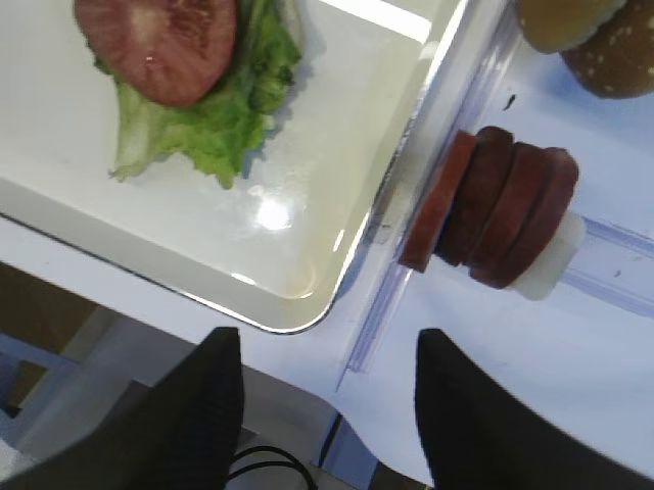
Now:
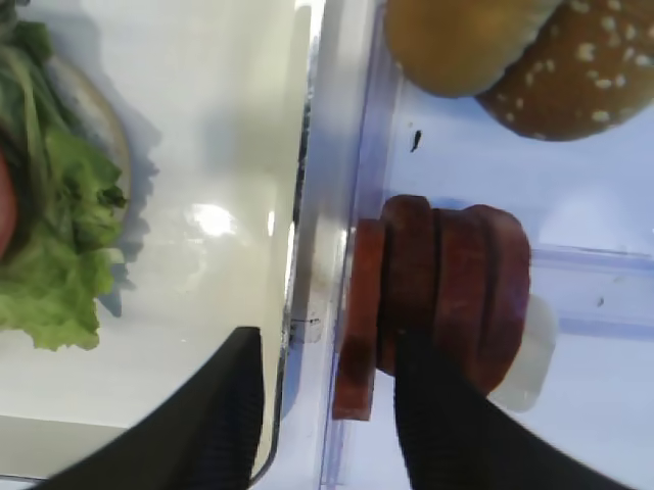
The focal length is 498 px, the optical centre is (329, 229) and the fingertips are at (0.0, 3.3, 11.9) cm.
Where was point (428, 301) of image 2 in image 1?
[495, 191]
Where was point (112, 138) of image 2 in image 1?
[296, 38]
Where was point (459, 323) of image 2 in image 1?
[513, 207]
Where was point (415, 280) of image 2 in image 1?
[490, 173]
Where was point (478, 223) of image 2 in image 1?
[545, 151]
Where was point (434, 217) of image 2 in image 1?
[514, 141]
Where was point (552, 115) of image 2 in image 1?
[621, 69]
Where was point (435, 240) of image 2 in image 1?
[512, 154]
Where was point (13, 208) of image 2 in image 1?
[229, 56]
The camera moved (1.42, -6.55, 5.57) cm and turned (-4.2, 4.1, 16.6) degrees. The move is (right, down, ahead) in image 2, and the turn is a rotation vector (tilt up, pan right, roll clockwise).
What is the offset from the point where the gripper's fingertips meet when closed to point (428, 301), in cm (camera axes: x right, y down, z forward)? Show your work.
Match in image 1: (495, 191)
Lens distortion: small
Without the rotation = (495, 191) rotated by (4.2, -4.1, -16.6) degrees = (436, 115)
Parallax in y = 115 - 301 = -186 px
Pixels from centre = 115 - 229 = -114 px
Depth = (focal length × move down - pixels from centre × move ahead) / parallax = (498 × (-6.55) - (-114) × 5.57) / (-186) = (-3261.9 - (-634.98)) / (-186) = -2626.92 / (-186) = 14.1 cm
Right of the camera = (x - centre x) × depth / focal length = (428 - 329) × 14.1 / 498 = 2.8 cm
Down from the camera = (y - centre y) × depth / focal length = (301 - 229) × 14.1 / 498 = 2.0 cm
Offset = (right, down, depth) - fingertips = (2.8, 2.0, 14.1) - (0.0, 3.3, 11.9) = (2.8, -1.3, 2.2) cm
Would closing now pinch that exact spot? no
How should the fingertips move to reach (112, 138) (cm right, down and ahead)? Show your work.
Match in image 1: (296, 38)
Lens distortion: small
Without the rotation = (296, 38) rotated by (4.2, -4.1, -16.6) degrees = (198, 16)
Parallax in y = 16 - 138 = -122 px
Pixels from centre = 16 - 229 = -213 px
Depth = (focal length × move down - pixels from centre × move ahead) / parallax = (498 × (-6.55) - (-213) × 5.57) / (-122) = (-3261.9 - (-1186.41)) / (-122) = -2075.49 / (-122) = 17.0 cm
Right of the camera = (x - centre x) × depth / focal length = (112 - 329) × 17.0 / 498 = -7.4 cm
Down from the camera = (y - centre y) × depth / focal length = (138 - 229) × 17.0 / 498 = -3.1 cm
Offset = (right, down, depth) - fingertips = (-7.4, -3.1, 17.0) - (0.0, 3.3, 11.9) = (-7.4, -6.4, 5.1) cm
Would closing now pinch that exact spot? no
